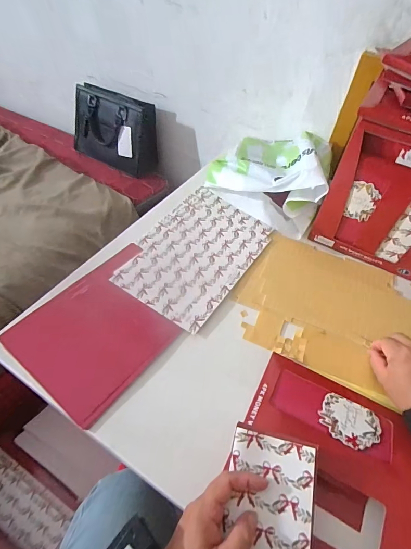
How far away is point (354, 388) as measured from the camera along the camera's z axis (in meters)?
0.433

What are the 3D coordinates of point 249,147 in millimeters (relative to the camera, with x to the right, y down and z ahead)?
(103, -294, 741)

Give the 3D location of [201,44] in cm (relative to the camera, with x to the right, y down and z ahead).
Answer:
(-1.0, -57.2, 79.5)

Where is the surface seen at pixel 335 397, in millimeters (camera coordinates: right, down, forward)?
(169, 160, 415)

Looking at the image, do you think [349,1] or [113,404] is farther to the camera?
[349,1]

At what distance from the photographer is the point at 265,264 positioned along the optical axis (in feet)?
1.893

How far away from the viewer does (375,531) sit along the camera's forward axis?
13.21 inches

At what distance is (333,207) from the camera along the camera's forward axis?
565 millimetres

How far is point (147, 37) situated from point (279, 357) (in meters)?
0.877

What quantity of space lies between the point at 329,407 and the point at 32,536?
654mm

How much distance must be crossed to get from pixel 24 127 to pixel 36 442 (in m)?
0.983

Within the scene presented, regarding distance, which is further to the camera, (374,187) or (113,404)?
(374,187)

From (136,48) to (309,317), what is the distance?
855 millimetres

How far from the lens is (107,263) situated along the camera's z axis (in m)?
0.563

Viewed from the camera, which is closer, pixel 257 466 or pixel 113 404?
pixel 257 466

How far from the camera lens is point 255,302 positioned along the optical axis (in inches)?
20.78

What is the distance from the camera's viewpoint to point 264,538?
305 mm

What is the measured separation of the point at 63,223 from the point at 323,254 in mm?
611

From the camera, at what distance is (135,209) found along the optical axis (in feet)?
2.945

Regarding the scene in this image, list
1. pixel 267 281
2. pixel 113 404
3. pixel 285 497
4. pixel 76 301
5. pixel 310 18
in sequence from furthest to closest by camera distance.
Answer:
pixel 310 18
pixel 267 281
pixel 76 301
pixel 113 404
pixel 285 497

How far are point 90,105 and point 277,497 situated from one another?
1047mm

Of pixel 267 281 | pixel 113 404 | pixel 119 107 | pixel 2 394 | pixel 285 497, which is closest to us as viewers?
pixel 285 497

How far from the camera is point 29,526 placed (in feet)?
2.105
